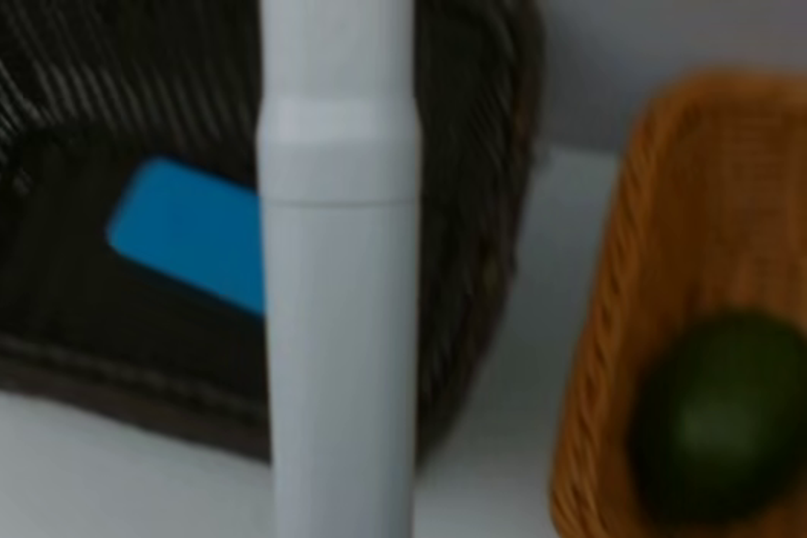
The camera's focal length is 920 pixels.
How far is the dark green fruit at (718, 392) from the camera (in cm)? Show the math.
Physical size ~ 7.9 cm
Endpoints: (718, 318), (718, 520)
Apparent size = 520 - 318 = 202 px
Depth = focal length * physical size / apparent size = 920 * 7.9 / 202 = 36.0 cm
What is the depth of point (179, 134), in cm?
47.9
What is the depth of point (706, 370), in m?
0.35
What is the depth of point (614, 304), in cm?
36.4
